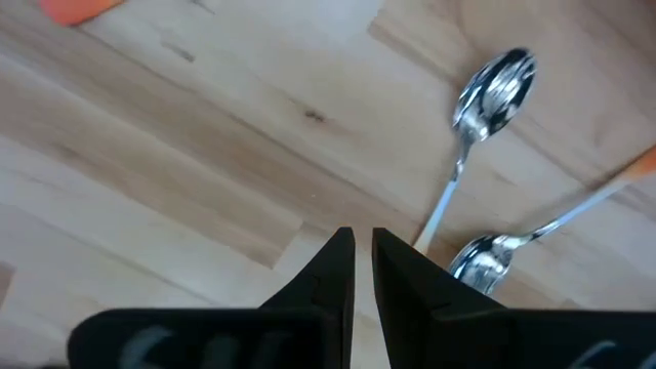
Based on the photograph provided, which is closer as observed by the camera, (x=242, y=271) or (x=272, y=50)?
(x=272, y=50)

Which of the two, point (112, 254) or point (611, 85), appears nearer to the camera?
point (611, 85)

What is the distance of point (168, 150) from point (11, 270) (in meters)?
0.141

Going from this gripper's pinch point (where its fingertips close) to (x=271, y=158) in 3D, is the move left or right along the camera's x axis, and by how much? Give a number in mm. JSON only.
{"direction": "left", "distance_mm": 46}

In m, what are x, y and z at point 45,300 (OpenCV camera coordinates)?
(-0.197, 0.079, 0.224)

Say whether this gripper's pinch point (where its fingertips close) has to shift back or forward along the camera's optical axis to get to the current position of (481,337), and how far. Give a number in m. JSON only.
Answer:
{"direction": "back", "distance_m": 0.066}

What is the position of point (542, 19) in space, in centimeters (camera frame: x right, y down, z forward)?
(11.0, -8.7, 17.1)

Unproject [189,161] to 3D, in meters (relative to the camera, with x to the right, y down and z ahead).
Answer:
(-0.084, -0.014, 0.193)

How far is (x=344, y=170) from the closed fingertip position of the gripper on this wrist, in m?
0.092

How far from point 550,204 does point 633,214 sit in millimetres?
57

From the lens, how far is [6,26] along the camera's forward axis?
0.543 feet

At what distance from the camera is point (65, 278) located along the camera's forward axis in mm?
219

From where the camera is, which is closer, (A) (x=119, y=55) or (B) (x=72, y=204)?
(A) (x=119, y=55)

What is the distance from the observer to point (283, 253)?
0.711 feet

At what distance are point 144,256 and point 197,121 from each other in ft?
0.326

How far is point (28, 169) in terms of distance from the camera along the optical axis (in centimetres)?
19.1

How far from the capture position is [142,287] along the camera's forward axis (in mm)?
223

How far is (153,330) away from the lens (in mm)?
35

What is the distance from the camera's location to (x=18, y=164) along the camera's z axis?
19.0 centimetres

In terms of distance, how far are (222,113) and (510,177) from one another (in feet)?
0.573

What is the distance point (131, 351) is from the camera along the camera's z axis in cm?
3.6

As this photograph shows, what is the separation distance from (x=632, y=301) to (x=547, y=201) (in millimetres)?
115

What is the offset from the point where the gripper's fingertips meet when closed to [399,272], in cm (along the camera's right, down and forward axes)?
(0.5, 0.1, -3.2)

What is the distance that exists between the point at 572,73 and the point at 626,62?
0.029 m

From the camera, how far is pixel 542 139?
194 mm
